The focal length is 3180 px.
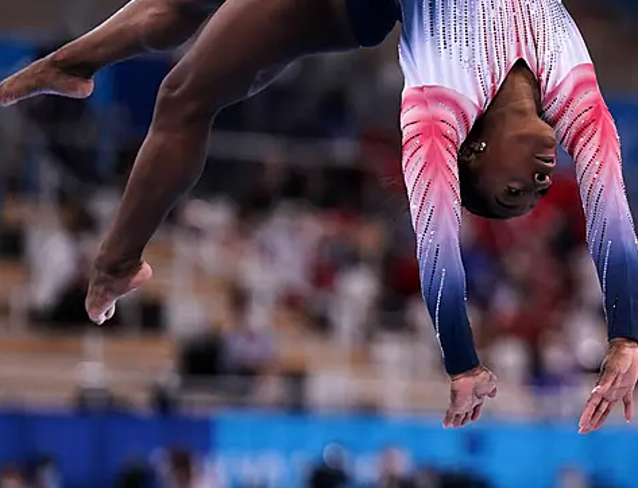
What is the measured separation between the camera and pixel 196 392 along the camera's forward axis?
1970 centimetres

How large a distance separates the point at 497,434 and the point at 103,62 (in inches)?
380

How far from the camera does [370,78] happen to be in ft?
86.0

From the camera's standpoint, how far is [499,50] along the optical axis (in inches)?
334

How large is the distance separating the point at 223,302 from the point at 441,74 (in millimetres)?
13688

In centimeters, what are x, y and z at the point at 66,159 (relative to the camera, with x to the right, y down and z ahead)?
(-170, -57, 2147)

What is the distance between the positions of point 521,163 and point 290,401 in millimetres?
11636

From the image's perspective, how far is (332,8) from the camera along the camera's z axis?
30.1 feet

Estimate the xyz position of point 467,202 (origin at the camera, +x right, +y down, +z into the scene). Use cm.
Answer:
(41, -11, 877)

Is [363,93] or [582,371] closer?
[582,371]

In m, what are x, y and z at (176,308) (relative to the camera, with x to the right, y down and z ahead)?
(-0.95, 0.42, 21.11)

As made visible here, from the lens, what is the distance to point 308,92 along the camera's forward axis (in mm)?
24605

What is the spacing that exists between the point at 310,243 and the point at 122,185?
5.74ft

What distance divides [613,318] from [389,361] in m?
13.5

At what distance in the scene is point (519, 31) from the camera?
859cm

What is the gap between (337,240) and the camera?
74.9 feet

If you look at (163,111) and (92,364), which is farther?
(92,364)

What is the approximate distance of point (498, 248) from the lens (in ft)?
78.1

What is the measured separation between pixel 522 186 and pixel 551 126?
38cm

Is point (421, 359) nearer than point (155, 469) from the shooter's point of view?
No

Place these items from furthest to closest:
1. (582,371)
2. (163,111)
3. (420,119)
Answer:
(582,371) > (163,111) > (420,119)

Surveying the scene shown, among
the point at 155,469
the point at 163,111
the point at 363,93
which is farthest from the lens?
the point at 363,93

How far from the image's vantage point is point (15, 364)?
65.4 ft
